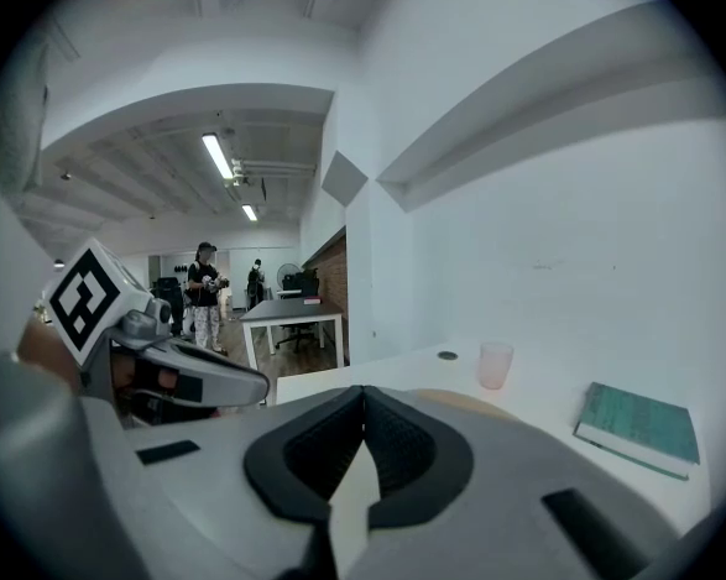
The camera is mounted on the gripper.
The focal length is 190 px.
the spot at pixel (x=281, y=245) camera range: 4594 mm.
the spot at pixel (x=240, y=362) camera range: 2001 mm.
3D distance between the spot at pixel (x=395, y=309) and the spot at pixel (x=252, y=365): 1173 mm.
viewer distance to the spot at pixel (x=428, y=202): 707 mm.
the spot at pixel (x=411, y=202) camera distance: 809 mm.
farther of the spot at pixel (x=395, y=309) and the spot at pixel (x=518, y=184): The spot at pixel (x=395, y=309).
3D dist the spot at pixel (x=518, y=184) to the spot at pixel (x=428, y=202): 372 mm.
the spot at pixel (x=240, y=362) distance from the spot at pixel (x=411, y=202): 2514 mm.
